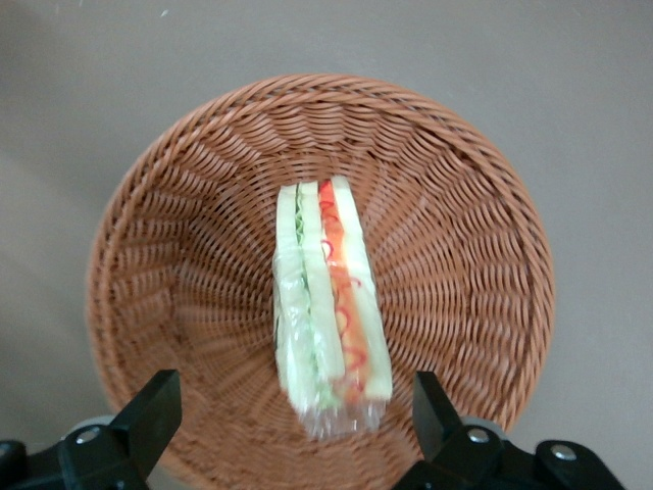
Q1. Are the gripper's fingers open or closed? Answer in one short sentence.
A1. The gripper's fingers are open.

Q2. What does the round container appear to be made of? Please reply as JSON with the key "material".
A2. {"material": "woven wicker or a wicker-like material"}

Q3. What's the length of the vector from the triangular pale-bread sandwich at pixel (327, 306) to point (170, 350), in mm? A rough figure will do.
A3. 143

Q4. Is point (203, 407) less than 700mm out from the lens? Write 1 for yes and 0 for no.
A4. 1

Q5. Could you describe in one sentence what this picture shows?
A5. A packaged white-bread sandwich with green and red-orange fillings lies in a round brown basket on a plain grey surface, with two black gripper fingers at the bottom of the view.

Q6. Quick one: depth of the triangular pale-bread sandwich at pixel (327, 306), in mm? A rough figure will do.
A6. 203

